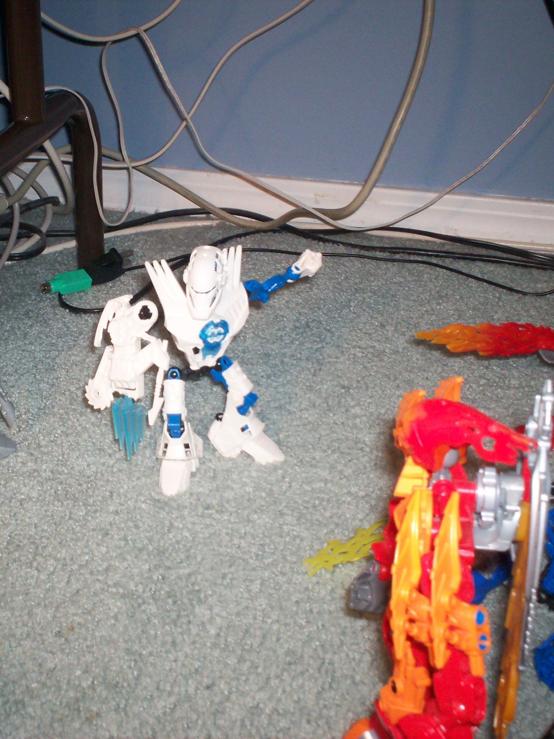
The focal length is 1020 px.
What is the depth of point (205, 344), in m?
0.626
